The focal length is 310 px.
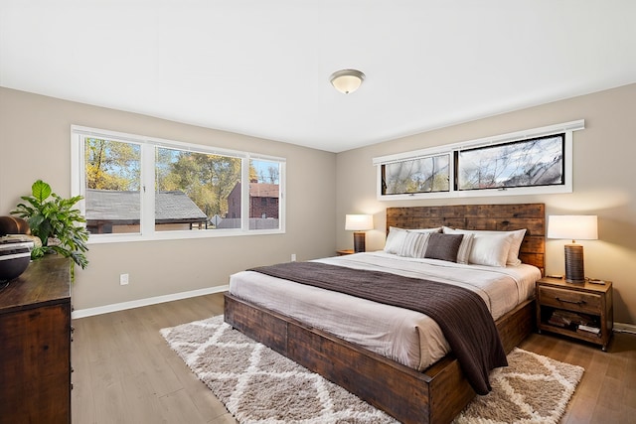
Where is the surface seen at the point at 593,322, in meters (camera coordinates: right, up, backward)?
(2.46, -0.98, -2.78)

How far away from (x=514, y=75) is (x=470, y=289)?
193cm

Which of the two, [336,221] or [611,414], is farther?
[336,221]

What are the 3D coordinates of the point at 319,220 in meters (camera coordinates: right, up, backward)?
(0.03, -0.16, -5.72)

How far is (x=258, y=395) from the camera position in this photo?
6.50 feet

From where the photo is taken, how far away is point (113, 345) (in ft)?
8.92

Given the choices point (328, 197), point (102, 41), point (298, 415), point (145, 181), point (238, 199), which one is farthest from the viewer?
point (328, 197)

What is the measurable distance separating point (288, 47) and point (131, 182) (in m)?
2.68

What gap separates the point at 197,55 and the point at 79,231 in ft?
6.65

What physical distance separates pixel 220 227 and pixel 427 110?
322 centimetres

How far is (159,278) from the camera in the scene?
3939 mm

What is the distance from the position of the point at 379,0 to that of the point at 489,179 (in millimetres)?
2840

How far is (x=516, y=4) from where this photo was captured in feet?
6.10

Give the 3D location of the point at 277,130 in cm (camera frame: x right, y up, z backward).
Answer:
(-58, 118, -452)

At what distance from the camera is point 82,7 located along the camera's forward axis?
1899 millimetres

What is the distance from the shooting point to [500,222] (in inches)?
147

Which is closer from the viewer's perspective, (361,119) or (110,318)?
(110,318)

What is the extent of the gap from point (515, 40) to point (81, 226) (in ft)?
13.8

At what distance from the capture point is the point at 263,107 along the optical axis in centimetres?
357

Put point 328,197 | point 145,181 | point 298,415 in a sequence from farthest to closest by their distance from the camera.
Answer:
1. point 328,197
2. point 145,181
3. point 298,415

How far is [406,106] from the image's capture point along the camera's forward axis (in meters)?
3.56

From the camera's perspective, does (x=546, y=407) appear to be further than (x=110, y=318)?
No

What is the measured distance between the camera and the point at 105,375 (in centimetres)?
223
